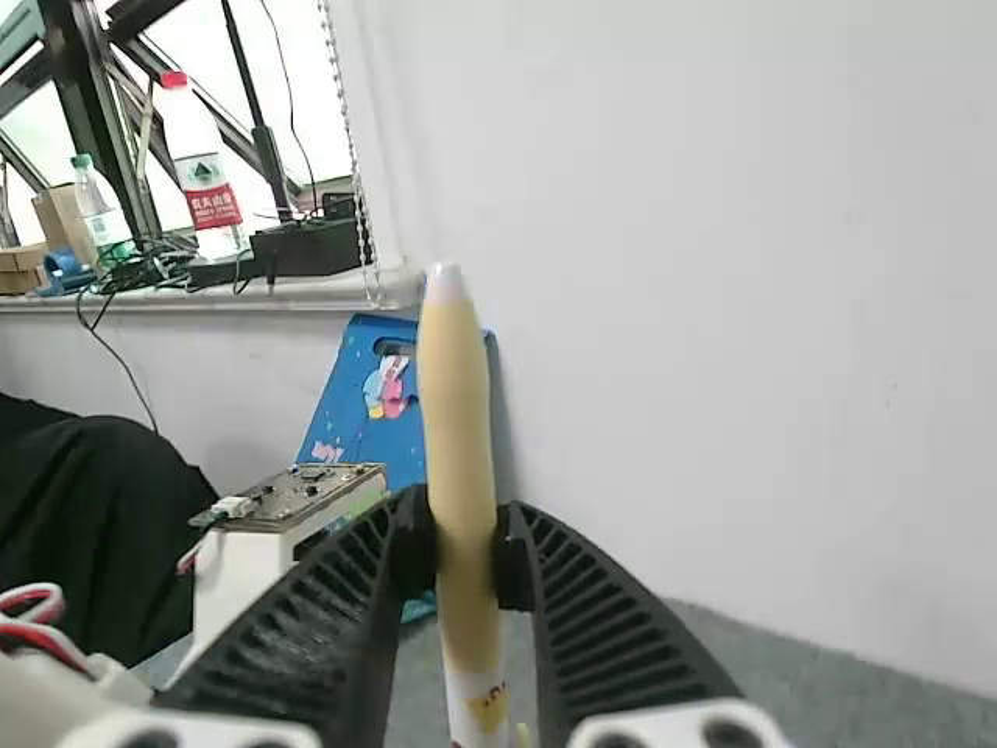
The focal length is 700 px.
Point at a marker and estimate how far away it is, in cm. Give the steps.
Location: (452, 362)
Opposite edges: (432, 508), (494, 503)
Apparent size = √((494 − 432)² + (508 − 503)²) = 62 px
Actual size ≈ 1.1 cm
Distance = focal length × actual size ÷ apparent size = 700 × 1.1 ÷ 62 = 12.4 cm
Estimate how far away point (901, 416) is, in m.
0.415
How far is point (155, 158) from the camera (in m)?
1.495
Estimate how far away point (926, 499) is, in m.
0.419
